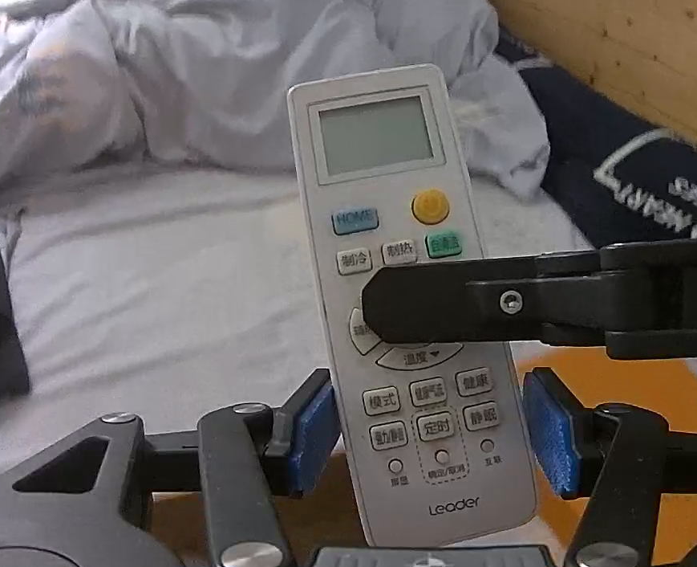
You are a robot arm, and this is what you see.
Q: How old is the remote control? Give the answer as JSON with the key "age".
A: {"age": "can't tell from the photo"}
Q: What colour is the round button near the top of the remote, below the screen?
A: Yellow-orange
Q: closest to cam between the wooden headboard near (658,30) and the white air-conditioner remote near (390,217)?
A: The white air-conditioner remote
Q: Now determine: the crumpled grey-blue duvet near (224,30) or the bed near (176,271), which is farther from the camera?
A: The crumpled grey-blue duvet
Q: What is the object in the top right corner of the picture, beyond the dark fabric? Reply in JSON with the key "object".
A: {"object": "wooden panel"}
